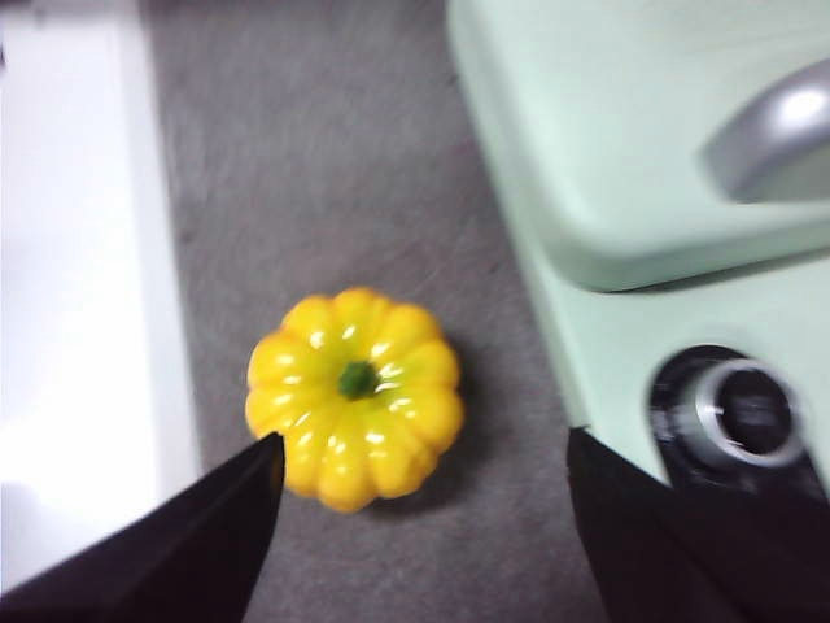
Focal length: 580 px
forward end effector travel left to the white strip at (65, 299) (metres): 0.144
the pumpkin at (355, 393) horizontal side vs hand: left
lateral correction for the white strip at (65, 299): left
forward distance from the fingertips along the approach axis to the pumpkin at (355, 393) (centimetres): 7.2
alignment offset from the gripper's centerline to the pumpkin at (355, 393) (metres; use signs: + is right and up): (-0.025, -0.027)
